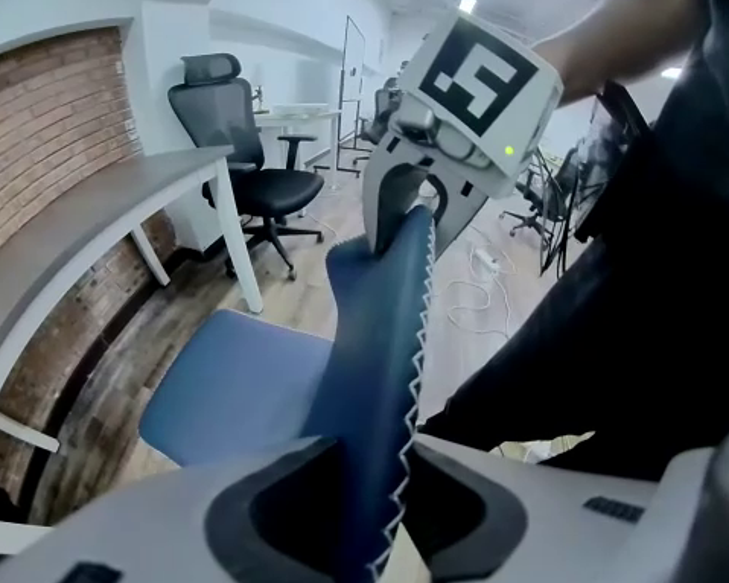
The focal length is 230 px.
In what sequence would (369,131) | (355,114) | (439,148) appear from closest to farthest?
(439,148) → (369,131) → (355,114)

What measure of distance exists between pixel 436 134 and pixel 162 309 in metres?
1.463

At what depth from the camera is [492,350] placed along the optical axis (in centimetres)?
107.4

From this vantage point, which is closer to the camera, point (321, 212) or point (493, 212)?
point (321, 212)

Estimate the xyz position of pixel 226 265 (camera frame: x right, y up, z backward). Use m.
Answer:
(-0.795, 0.167, -1.213)

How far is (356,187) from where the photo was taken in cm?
229.9

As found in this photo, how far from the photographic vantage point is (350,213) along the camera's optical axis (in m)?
1.885

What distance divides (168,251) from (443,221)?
1.621 m

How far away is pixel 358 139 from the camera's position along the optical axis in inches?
140.19

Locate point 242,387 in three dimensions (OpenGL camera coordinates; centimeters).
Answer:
(-26.4, -20.1, -42.8)

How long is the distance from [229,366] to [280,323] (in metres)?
0.588

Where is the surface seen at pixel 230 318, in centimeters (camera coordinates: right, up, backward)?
(-35.5, -6.5, -55.3)

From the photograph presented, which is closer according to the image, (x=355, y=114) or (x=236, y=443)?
(x=236, y=443)

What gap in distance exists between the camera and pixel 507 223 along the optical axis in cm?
225.5

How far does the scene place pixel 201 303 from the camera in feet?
3.531

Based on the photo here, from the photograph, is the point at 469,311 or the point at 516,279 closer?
the point at 469,311

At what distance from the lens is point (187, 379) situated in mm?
429

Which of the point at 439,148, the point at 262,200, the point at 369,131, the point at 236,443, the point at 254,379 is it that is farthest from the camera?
the point at 369,131

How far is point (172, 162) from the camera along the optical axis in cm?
51.2

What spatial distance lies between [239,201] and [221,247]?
0.561 meters

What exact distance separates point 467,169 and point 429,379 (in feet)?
3.092

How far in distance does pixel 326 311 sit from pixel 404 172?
0.983 m

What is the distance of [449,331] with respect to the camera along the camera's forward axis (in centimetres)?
113.6
